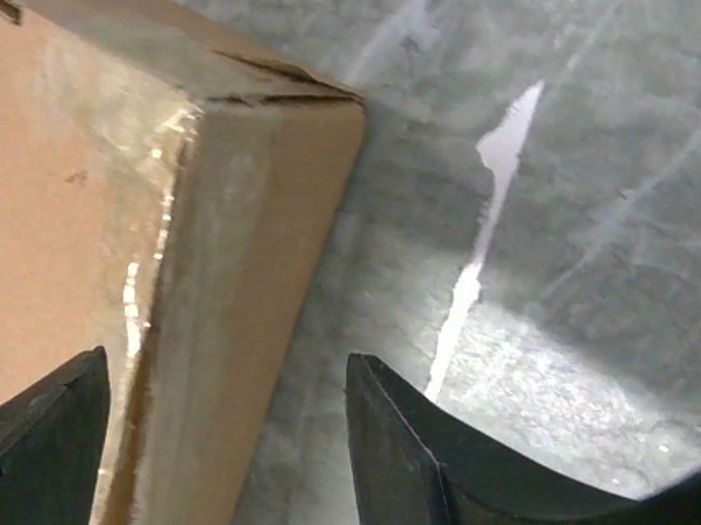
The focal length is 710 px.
Which way to the box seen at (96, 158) from the tool tip, left or right? Reply in plain English. Easy: left.
How much further along its pointing direction must the tool tip go to reach the level of the box? (in inches) Reply in plain English. Estimated 1.5 inches.
